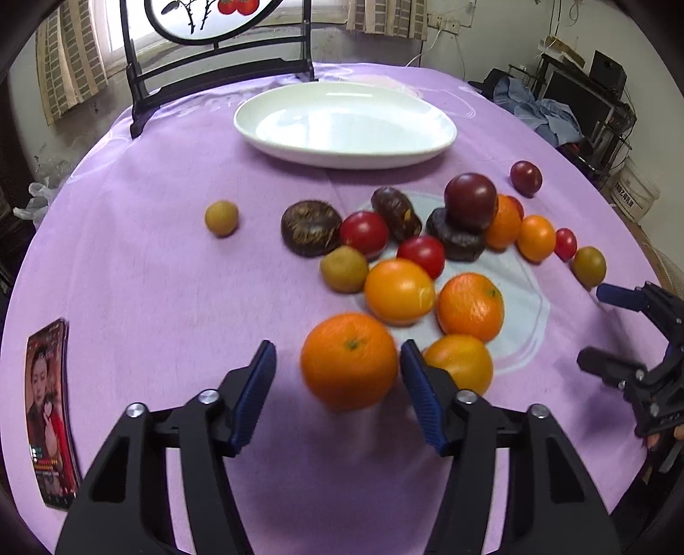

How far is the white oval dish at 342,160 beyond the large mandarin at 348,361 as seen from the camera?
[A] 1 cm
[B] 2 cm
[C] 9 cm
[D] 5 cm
C
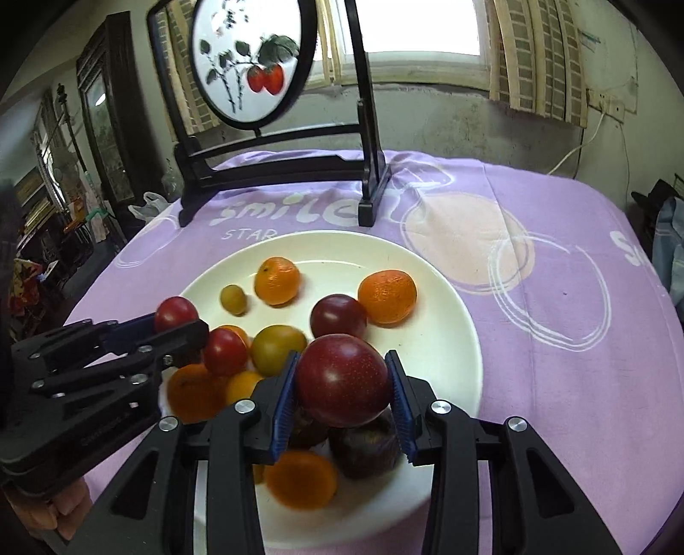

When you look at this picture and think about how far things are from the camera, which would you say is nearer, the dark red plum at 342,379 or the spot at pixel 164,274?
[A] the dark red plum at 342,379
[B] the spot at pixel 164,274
A
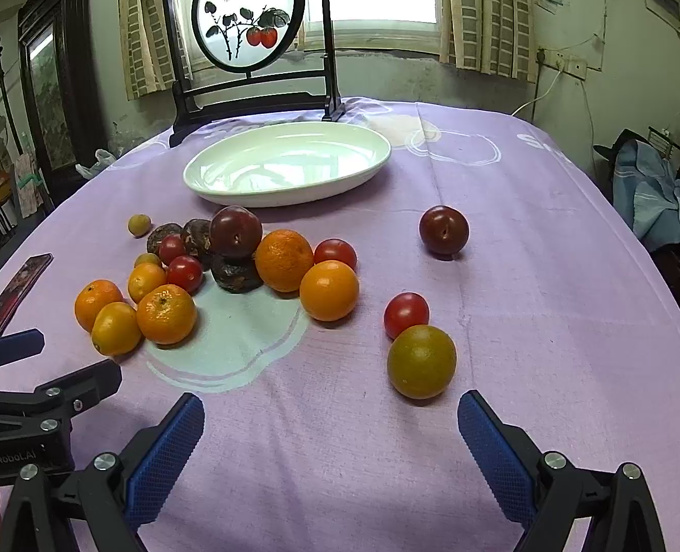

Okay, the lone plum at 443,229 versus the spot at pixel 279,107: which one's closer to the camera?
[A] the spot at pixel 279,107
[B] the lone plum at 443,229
B
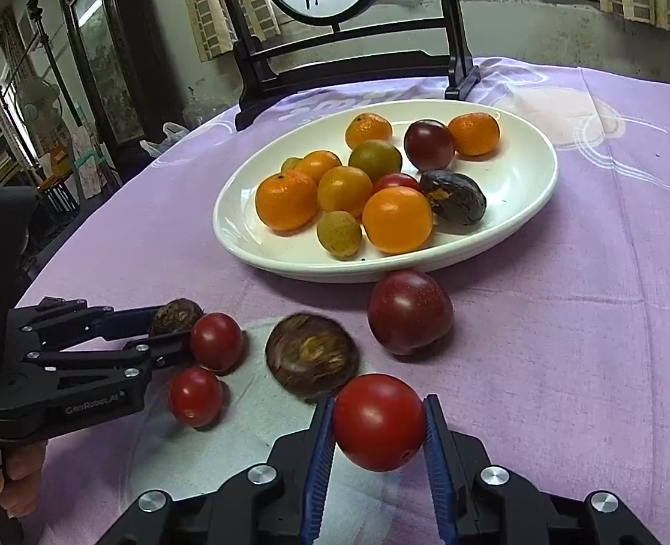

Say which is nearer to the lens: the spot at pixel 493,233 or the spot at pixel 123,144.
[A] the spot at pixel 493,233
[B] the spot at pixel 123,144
A
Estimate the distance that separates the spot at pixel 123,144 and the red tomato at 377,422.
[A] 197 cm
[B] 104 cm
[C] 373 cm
A
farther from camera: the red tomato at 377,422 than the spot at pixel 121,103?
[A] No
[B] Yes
A
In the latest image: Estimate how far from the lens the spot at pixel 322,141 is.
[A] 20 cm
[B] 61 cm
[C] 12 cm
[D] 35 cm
D
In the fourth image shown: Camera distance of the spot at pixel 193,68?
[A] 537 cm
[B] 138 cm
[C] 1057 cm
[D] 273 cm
B
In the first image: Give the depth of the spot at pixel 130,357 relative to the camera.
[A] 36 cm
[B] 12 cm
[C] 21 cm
B
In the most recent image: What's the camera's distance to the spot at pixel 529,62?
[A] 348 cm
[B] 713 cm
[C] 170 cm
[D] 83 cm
D
